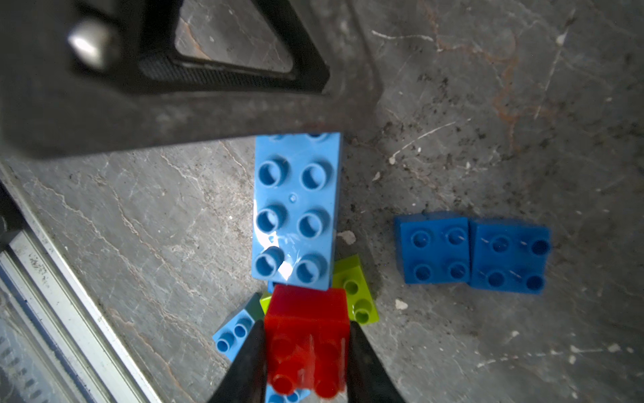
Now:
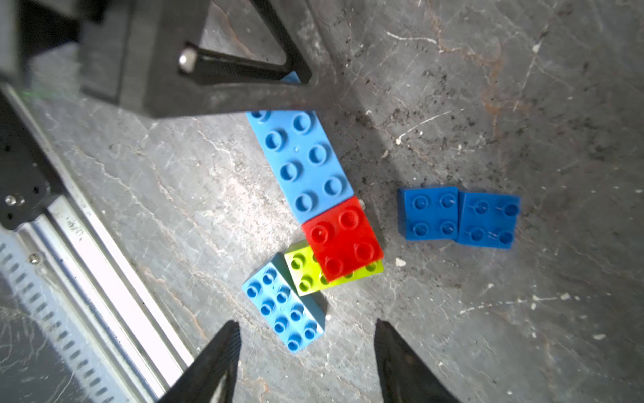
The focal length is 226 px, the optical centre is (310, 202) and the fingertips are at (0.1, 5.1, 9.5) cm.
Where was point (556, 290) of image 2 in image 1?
[601, 340]
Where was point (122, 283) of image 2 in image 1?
[89, 326]
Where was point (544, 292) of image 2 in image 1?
[586, 342]
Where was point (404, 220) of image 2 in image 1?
[402, 258]
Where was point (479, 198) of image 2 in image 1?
[497, 233]
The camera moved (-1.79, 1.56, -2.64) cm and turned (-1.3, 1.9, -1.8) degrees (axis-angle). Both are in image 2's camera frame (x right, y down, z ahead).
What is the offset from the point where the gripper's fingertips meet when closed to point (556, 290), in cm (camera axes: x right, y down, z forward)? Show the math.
In image 1: (601, 340)
Lens distortion: small
Without the rotation = (601, 340) rotated by (1.3, -1.9, 1.8) degrees = (574, 336)
Disparity in y = 336 - 290 = 46 px
Pixels from centre = 336 - 202 = 134 px
Depth = (focal length * move down - pixels from centre * move ahead) / disparity = (226 * 1.56 - 134 * (-2.64)) / 46 = (352.56 - (-353.76)) / 46 = 706.32 / 46 = 15.4 cm
Right of the camera: about 16.8 cm
Down from the camera: about 5.6 cm
Offset = (right, down, depth) - fingertips = (16.8, 5.6, 15.4) - (0.1, 5.1, 9.5) = (16.7, 0.5, 5.9) cm
Between the fingers? no
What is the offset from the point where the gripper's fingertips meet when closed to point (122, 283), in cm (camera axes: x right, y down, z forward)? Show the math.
In image 1: (89, 326)
Lens distortion: small
Without the rotation = (89, 326) rotated by (1.3, -1.9, 1.8) degrees = (73, 316)
Disparity in x = 73 - 122 = -49 px
Pixels from centre = 73 - 310 = -237 px
Depth = (focal length * move right - pixels from centre * move ahead) / disparity = (226 * (-1.79) - (-237) * (-2.64)) / (-49) = (-404.54 - 625.68) / (-49) = -1030.22 / (-49) = 21.0 cm
Right of the camera: about -17.5 cm
Down from the camera: about 7.0 cm
Offset = (right, down, depth) - fingertips = (-17.5, 7.0, 21.0) - (0.1, 5.1, 9.5) = (-17.6, 1.9, 11.5) cm
Between the fingers? no
